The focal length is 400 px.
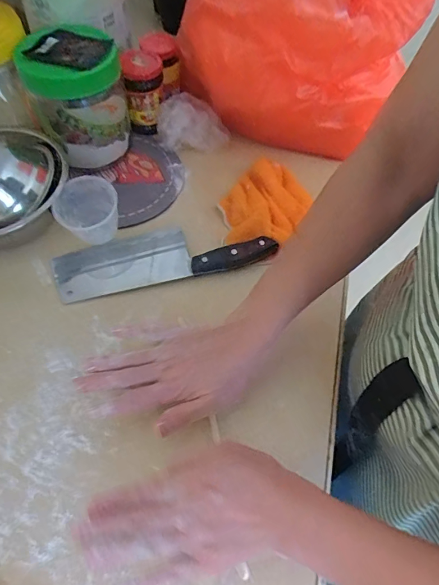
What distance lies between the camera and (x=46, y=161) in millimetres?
521

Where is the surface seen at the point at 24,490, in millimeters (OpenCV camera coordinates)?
(-179, 182, 368)

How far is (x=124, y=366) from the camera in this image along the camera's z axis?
1.275 feet

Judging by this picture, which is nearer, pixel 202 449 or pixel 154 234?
pixel 202 449

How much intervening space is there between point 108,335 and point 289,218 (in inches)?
10.89

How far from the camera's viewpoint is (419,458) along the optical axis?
0.310 meters

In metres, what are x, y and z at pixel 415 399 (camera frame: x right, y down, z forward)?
(0.152, 0.083, 0.310)

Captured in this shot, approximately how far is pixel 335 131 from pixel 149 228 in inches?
11.68

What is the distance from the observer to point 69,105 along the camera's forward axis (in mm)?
490

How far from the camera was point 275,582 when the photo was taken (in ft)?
1.109

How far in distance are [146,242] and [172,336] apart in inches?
6.16

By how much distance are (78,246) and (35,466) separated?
27.4 centimetres

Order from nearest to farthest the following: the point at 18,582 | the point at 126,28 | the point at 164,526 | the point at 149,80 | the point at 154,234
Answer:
1. the point at 164,526
2. the point at 18,582
3. the point at 154,234
4. the point at 149,80
5. the point at 126,28

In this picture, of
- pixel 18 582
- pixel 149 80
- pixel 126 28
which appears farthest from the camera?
pixel 126 28

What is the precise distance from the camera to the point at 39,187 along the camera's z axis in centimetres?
50.2

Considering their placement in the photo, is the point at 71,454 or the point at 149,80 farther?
the point at 149,80

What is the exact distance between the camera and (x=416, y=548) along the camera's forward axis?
264 millimetres

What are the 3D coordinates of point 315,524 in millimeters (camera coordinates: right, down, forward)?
(69, 167, 288)

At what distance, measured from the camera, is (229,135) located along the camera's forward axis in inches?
24.13

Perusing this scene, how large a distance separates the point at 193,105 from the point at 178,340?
0.372 meters

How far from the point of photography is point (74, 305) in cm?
47.2

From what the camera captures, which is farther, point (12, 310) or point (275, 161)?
point (275, 161)

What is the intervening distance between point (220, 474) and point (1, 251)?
1.276 feet
